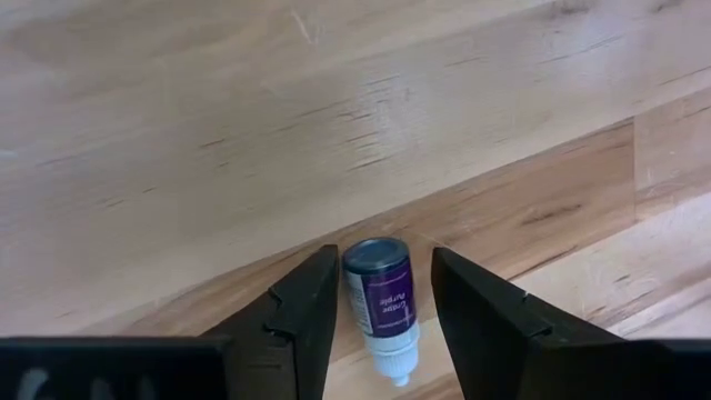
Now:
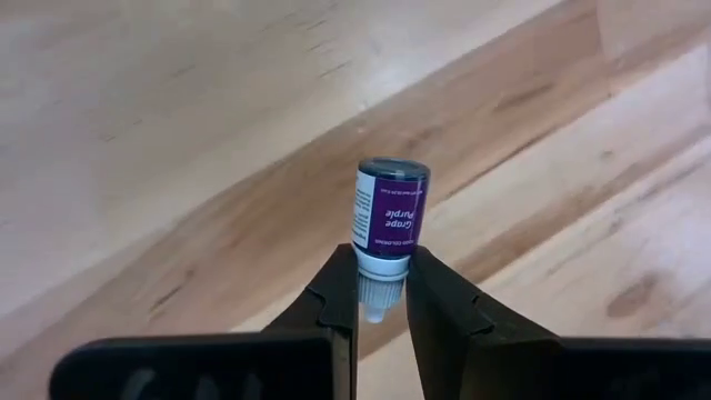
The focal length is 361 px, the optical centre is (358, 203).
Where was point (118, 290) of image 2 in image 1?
hidden
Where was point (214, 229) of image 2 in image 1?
[208, 311]
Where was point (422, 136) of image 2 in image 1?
[445, 240]
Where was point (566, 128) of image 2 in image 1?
[587, 248]
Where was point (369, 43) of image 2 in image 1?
[409, 143]
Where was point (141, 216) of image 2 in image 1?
[131, 288]
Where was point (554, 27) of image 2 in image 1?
[592, 151]
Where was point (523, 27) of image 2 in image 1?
[562, 147]
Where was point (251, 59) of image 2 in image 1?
[285, 143]
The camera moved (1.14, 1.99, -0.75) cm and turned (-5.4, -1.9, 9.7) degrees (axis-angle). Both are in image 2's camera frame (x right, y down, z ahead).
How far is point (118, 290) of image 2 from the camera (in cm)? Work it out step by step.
In image 1: hidden, so can't triangulate
Depth ≈ 11.2 cm
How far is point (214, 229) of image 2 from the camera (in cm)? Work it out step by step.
In image 1: (208, 311)
Lens distortion: small
Corrected for the turn = (208, 311) rotated by (5.4, 1.9, -9.7) degrees = (242, 296)
Parallax in y = 296 - 229 = 67 px
Pixels from centre = 296 - 203 = 93 px
Depth = (focal length · move down - pixels from centre · move ahead) / parallax = (361 · 1.99 - 93 · (-0.75)) / 67 = (718.39 - (-69.75)) / 67 = 788.14 / 67 = 11.8 cm
